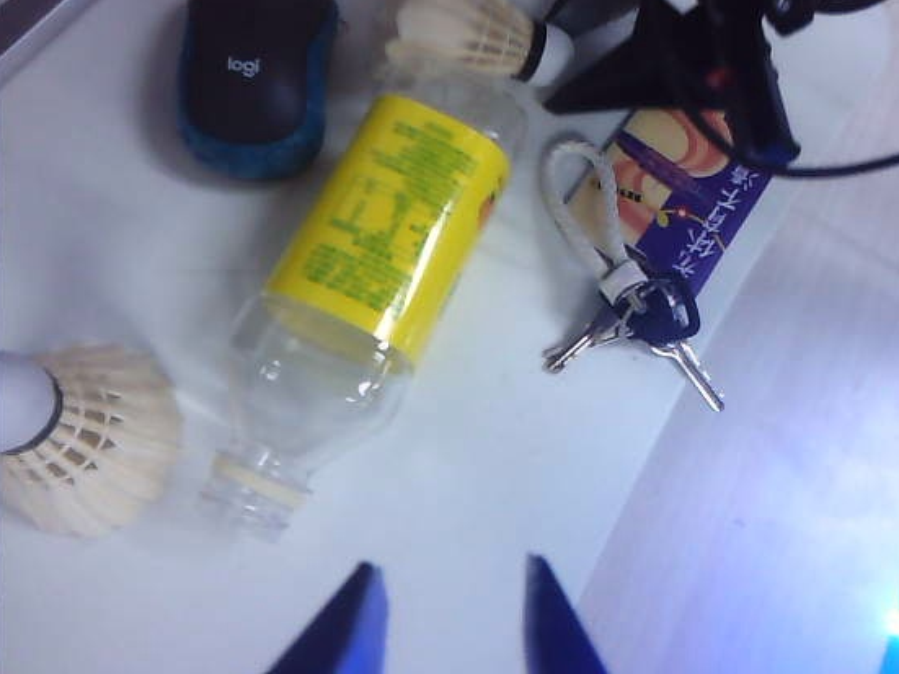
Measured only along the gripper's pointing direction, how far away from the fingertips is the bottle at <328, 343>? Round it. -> ~0.13 m
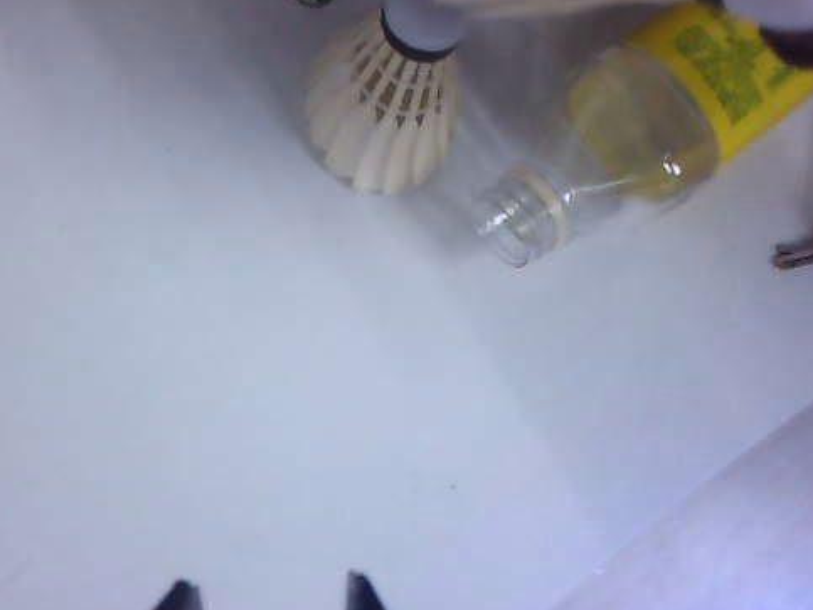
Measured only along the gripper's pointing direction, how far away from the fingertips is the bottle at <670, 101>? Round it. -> ~0.18 m
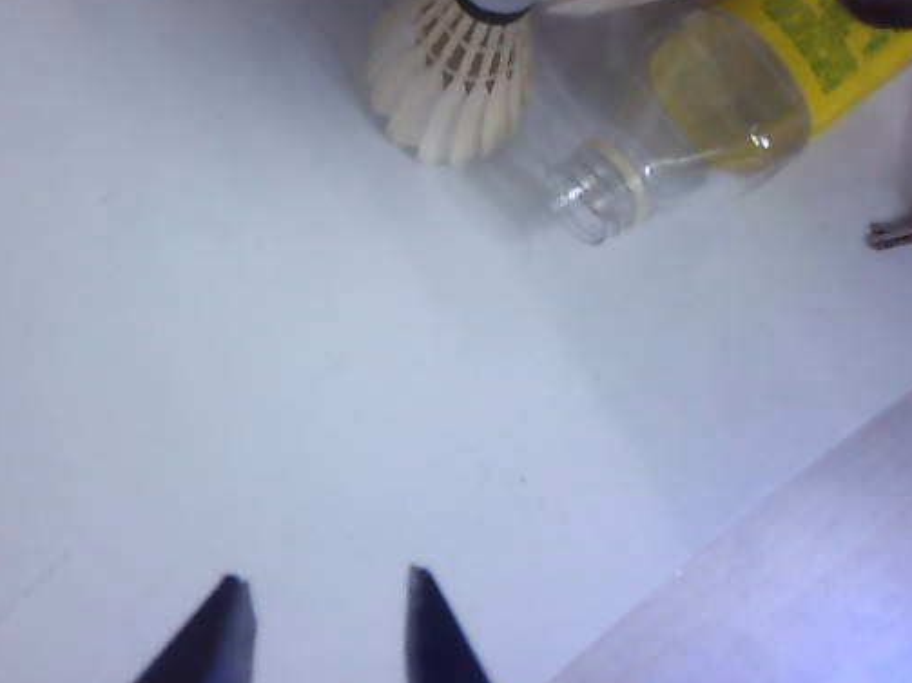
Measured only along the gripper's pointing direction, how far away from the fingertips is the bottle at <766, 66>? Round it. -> ~0.18 m
